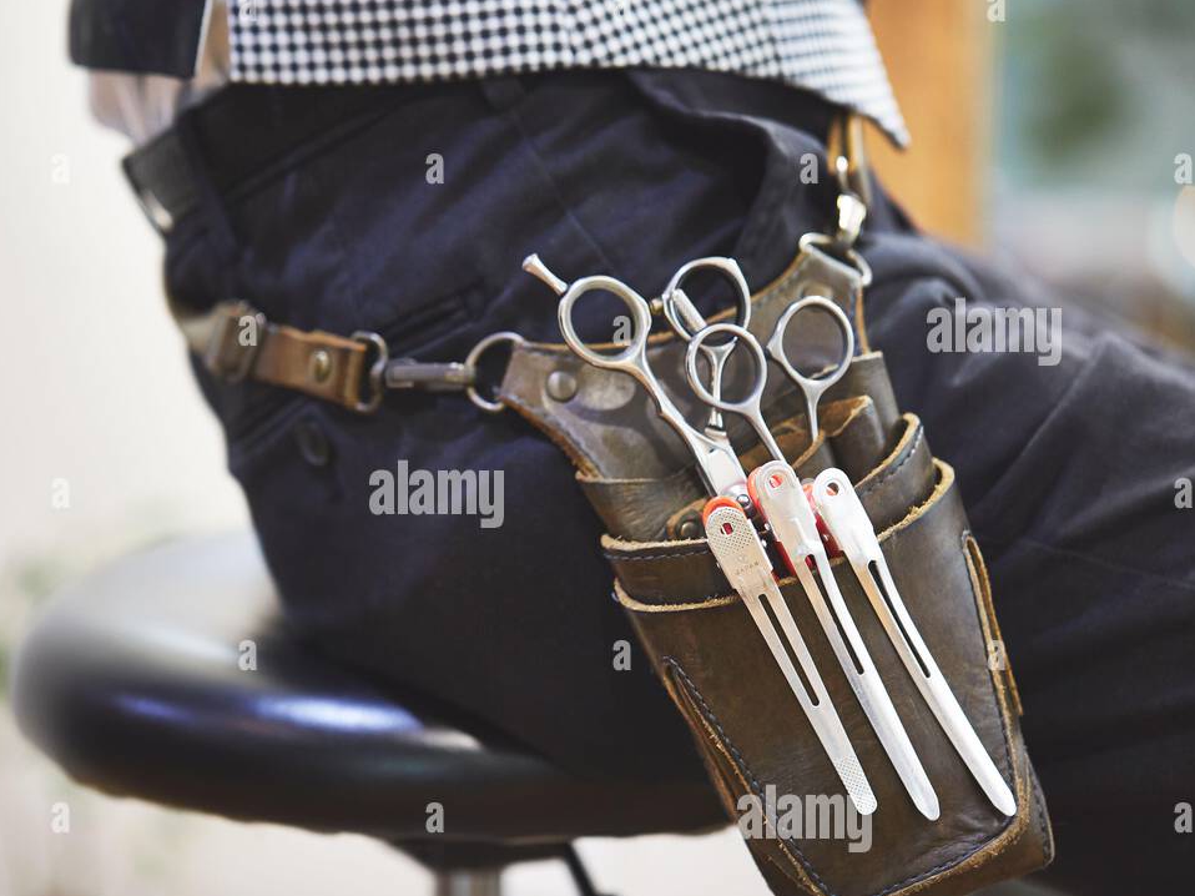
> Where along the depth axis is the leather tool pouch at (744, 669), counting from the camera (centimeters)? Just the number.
71.2
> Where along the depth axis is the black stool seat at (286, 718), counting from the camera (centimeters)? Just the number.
80.6
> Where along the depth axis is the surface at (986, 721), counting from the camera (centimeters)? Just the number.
71.2
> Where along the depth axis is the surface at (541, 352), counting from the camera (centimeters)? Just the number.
75.2
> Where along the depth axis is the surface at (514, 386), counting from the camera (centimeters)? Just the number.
75.3
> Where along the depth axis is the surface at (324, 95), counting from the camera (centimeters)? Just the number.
80.9
